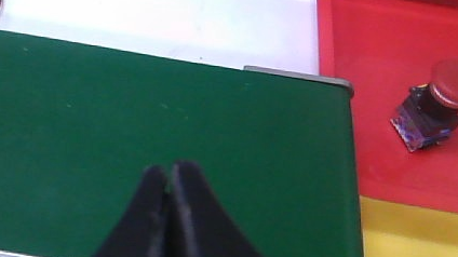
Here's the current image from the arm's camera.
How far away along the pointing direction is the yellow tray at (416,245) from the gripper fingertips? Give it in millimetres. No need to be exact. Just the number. 213
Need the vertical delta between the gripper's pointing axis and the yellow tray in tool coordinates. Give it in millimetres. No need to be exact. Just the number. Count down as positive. +185
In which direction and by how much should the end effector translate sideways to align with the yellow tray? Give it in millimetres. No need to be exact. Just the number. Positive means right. +172
